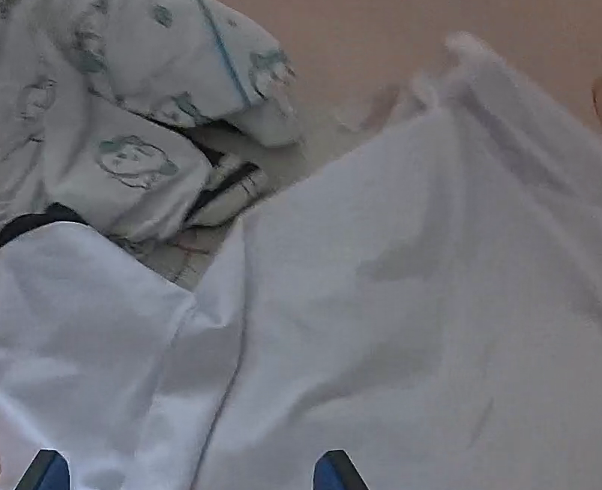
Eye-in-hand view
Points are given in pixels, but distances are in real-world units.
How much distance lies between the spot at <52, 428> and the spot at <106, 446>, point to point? 2.4cm
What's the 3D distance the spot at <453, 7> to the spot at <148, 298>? 30.0cm
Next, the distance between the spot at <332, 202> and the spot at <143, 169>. 8.8cm
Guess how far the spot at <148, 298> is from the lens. 17.7cm
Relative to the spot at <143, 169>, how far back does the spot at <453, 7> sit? 9.8cm
